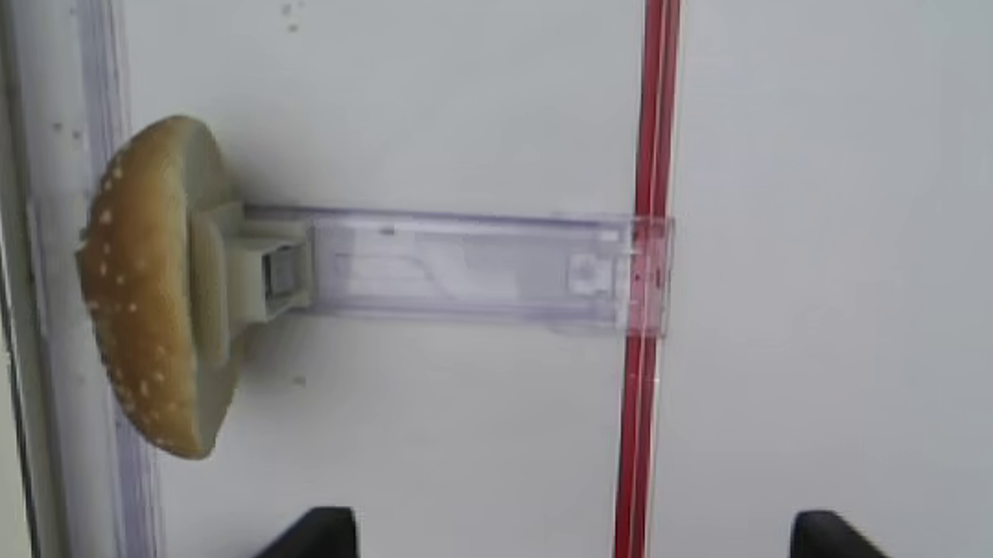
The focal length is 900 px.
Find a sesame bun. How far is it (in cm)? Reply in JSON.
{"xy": [168, 175], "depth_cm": 20.2}
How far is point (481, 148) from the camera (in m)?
0.272
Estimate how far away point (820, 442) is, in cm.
29.8
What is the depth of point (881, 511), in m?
0.305
